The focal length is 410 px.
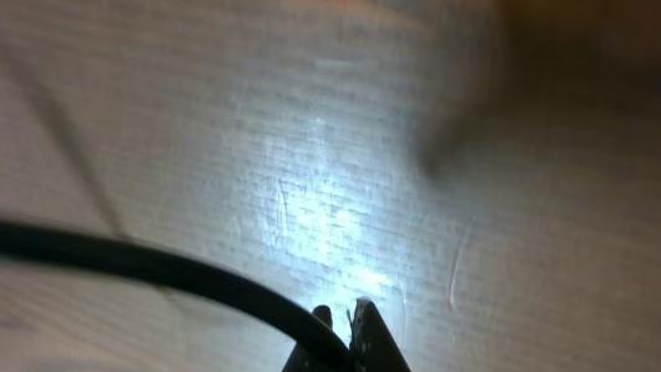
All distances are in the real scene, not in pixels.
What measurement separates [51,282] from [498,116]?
0.210 metres

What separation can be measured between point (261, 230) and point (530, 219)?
0.089 m

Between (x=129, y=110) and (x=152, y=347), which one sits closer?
(x=129, y=110)

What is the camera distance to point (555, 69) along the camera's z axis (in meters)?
0.102

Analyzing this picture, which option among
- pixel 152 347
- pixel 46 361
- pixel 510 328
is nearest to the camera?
pixel 510 328

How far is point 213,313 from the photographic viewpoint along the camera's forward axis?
0.560 feet

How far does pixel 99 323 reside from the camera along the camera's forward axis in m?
0.197

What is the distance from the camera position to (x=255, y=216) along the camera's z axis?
0.145 metres

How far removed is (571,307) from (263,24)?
12.7 centimetres

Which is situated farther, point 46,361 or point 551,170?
point 46,361

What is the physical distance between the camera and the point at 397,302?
0.142 metres

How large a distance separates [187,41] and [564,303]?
143mm

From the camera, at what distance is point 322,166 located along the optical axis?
0.130 m

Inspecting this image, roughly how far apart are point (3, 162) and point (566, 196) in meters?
0.213

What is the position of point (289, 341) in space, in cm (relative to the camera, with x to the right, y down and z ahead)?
(-1.7, 6.4, 16.4)

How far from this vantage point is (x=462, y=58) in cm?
10.7

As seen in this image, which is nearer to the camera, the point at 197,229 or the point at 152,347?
the point at 197,229

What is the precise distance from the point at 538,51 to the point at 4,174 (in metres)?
0.207

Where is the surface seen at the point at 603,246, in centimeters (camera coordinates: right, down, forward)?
(7.9, 1.7, 11.5)

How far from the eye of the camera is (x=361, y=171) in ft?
0.416

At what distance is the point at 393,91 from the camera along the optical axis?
0.377 feet

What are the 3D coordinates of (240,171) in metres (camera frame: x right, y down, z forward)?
(-0.031, -0.005, 0.139)

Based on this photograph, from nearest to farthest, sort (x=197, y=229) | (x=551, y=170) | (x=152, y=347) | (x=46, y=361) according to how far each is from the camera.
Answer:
1. (x=551, y=170)
2. (x=197, y=229)
3. (x=152, y=347)
4. (x=46, y=361)
